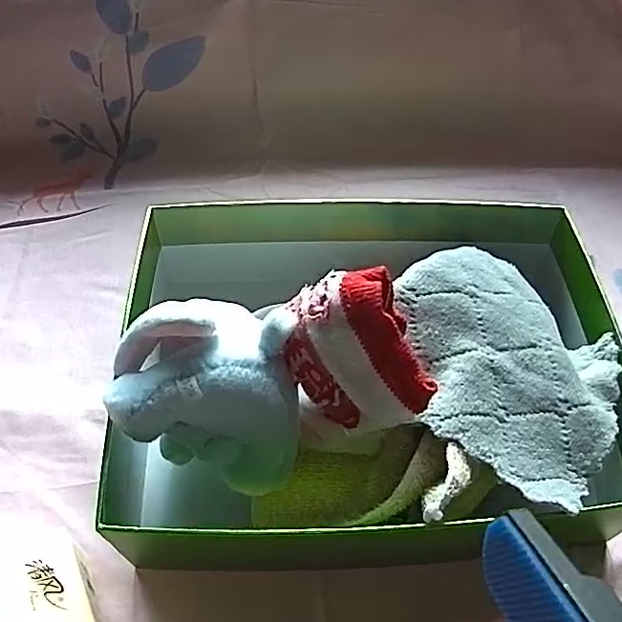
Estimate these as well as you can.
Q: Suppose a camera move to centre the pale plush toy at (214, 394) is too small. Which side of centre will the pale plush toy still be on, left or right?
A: Left.
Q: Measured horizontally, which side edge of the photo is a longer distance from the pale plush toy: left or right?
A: Right.
